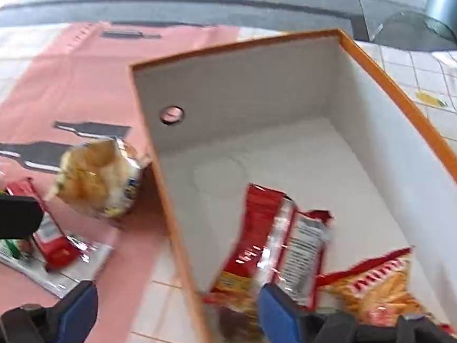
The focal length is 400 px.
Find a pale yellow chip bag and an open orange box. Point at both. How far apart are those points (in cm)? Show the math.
Pale yellow chip bag: at (101, 179), depth: about 35.0 cm
Open orange box: at (394, 162), depth: about 33.1 cm
Offset across the image: about 27.0 cm
Depth offset = 35.0 - 33.1 = 1.9 cm
Straight-line distance = sqrt(offset across the image^2 + depth offset^2) = sqrt(27.0^2 + 1.9^2) = 27.1 cm
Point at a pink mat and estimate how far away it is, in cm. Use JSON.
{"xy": [58, 94], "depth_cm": 51.7}
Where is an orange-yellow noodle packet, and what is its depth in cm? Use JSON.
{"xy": [382, 290], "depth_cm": 26.1}
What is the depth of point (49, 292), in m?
0.343
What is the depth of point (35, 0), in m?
1.730
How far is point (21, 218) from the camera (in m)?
0.160
